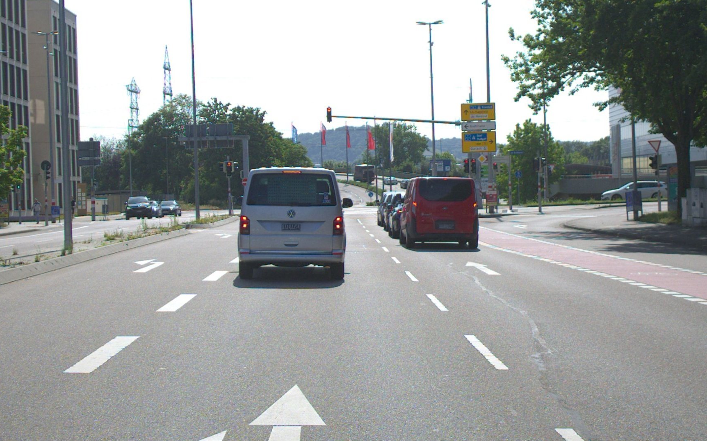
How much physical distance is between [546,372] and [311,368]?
201 centimetres

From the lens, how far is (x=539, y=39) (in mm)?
54397

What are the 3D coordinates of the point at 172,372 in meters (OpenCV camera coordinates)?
(-1.50, 1.25, 11.60)

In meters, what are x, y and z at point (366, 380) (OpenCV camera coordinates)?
(0.11, 1.28, 11.28)

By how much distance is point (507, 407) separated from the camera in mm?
9955

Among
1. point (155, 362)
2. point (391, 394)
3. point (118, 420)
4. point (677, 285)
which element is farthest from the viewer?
point (677, 285)

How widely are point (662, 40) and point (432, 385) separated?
3407 centimetres

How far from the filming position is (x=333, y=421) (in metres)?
9.23

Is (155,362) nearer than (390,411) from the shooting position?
No

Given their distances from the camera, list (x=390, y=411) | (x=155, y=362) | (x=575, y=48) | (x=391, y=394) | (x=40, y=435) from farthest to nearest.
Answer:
1. (x=575, y=48)
2. (x=155, y=362)
3. (x=391, y=394)
4. (x=390, y=411)
5. (x=40, y=435)

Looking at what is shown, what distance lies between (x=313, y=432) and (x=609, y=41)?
122 ft

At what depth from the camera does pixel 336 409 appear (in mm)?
9812

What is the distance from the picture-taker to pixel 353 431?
890 cm

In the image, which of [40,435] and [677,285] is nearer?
[40,435]

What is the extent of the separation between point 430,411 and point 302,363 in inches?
116

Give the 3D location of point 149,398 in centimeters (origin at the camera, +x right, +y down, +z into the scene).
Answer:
(-148, 128, 1017)

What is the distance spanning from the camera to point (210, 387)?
10746 millimetres

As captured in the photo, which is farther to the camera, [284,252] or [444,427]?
[284,252]

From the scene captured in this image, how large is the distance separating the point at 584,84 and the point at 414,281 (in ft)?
121

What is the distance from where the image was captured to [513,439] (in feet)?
28.4

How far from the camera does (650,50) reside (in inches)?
1876

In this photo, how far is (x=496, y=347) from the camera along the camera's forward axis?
1376 cm

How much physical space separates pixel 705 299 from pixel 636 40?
24.6 metres
